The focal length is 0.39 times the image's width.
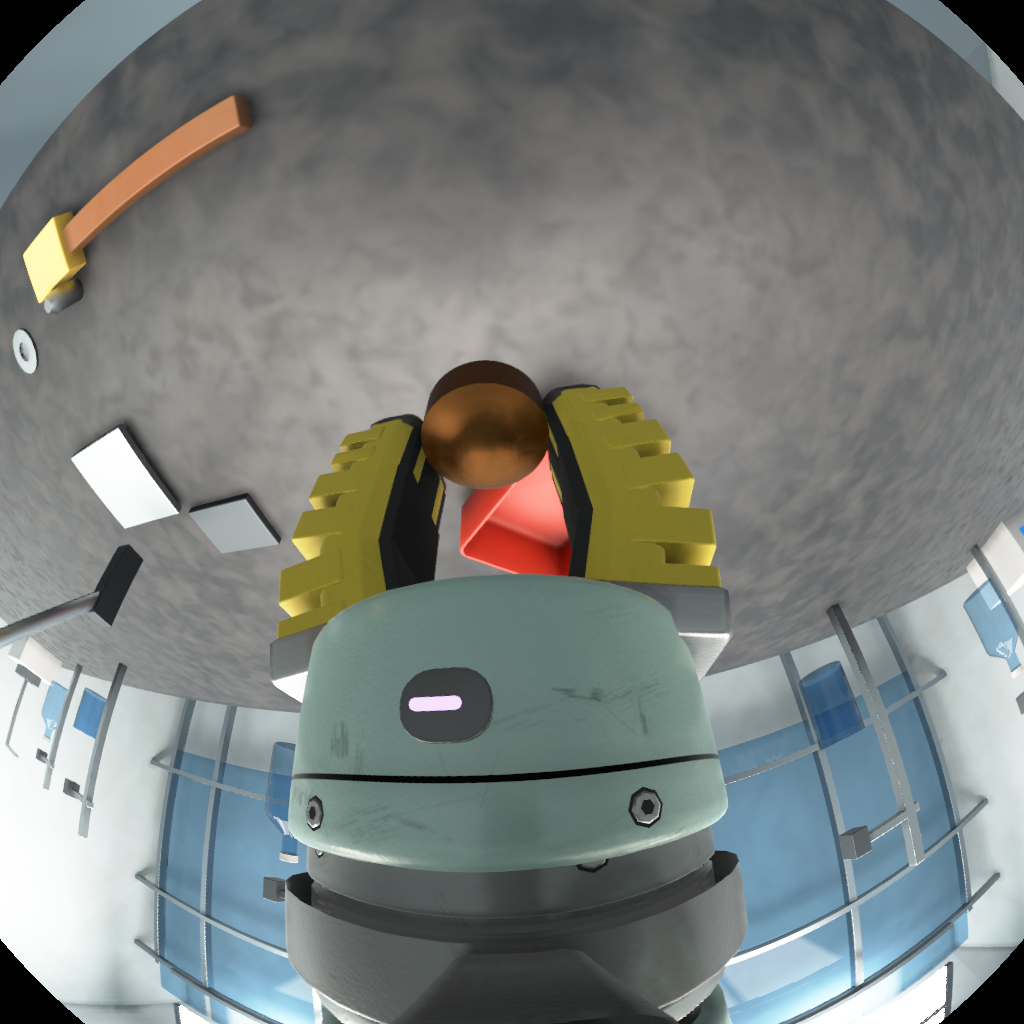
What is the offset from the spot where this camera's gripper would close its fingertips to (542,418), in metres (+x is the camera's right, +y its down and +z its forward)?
(0.014, -0.011, -0.011)

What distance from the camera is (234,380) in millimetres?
256

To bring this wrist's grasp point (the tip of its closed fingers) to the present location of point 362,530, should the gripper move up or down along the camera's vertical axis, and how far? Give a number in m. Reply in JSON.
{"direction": "down", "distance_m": 0.018}

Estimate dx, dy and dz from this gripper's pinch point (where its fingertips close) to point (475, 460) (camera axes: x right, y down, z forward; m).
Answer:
(-0.004, 0.000, -0.011)

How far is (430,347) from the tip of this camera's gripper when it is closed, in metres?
0.18

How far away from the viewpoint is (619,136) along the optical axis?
16.0 cm

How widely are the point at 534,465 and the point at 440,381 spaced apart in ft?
0.12

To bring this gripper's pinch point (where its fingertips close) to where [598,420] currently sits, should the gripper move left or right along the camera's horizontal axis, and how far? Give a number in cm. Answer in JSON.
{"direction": "right", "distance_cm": 2.7}

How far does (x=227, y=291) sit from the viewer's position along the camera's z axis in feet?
0.68

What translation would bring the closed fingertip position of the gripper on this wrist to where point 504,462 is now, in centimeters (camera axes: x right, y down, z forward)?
(0.4, 0.1, -1.0)

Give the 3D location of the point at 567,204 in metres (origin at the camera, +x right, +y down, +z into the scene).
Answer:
(0.034, -0.188, 0.195)

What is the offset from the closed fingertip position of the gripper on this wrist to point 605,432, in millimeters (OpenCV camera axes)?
(28, -4, -26)

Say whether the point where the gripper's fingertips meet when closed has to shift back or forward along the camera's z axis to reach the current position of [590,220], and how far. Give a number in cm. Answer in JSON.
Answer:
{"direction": "forward", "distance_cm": 8.5}

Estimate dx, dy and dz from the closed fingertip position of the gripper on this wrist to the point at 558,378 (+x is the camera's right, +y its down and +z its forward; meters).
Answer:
(0.040, -0.084, 0.167)

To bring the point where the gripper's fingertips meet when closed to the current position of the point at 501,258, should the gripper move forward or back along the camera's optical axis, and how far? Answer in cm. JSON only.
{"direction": "forward", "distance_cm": 10.2}

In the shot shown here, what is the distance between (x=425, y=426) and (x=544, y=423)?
0.106ft

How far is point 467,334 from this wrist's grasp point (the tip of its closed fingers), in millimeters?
177

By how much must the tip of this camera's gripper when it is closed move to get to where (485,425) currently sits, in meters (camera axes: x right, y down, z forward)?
(0.000, -0.008, -0.018)

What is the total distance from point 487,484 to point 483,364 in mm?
34

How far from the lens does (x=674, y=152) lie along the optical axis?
0.540ft
